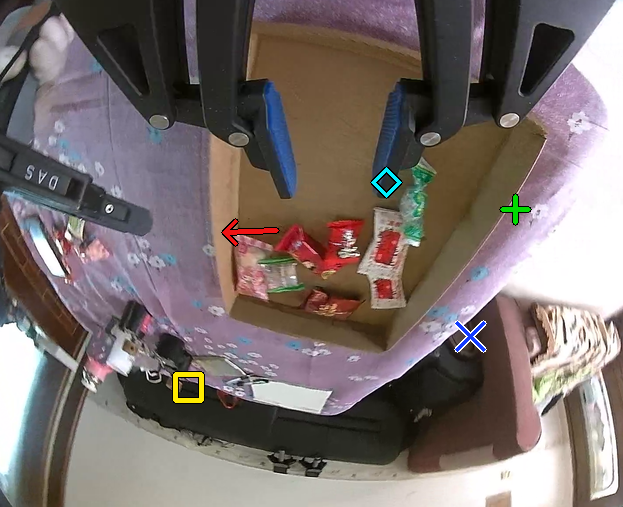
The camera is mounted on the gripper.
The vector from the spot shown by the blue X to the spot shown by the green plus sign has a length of 134.1 centimeters.
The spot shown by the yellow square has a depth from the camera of 134.7 centimeters.
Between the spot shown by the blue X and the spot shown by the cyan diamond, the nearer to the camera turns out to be the spot shown by the cyan diamond.
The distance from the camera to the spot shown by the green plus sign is 18.1 centimeters.
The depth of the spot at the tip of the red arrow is 23.8 centimeters.
